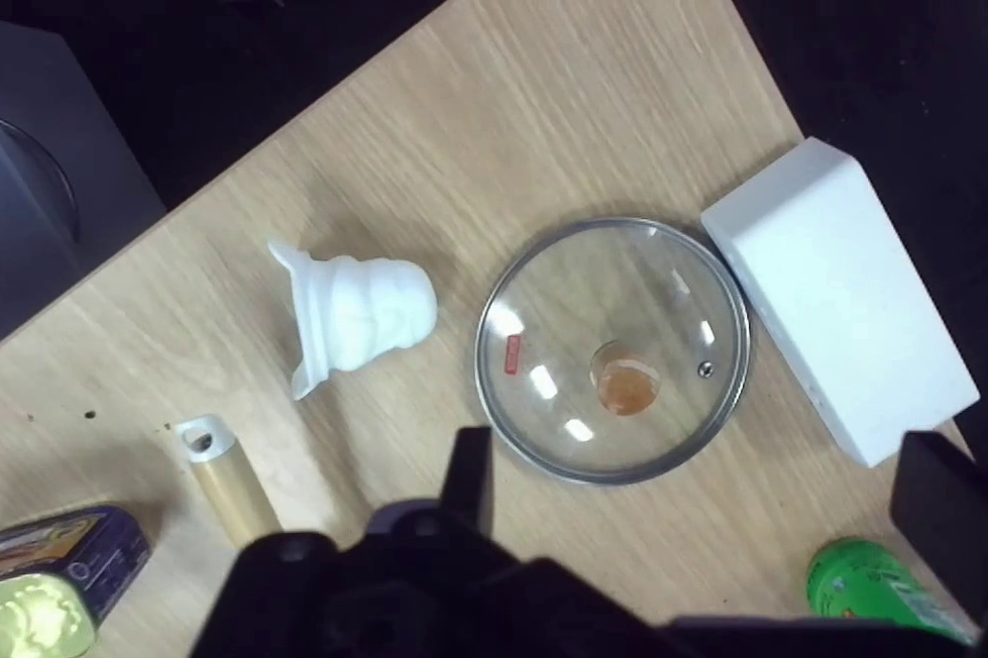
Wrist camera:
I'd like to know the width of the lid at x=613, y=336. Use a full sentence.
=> Side to side, the width of the lid at x=613, y=336 is about 17.4 centimeters.
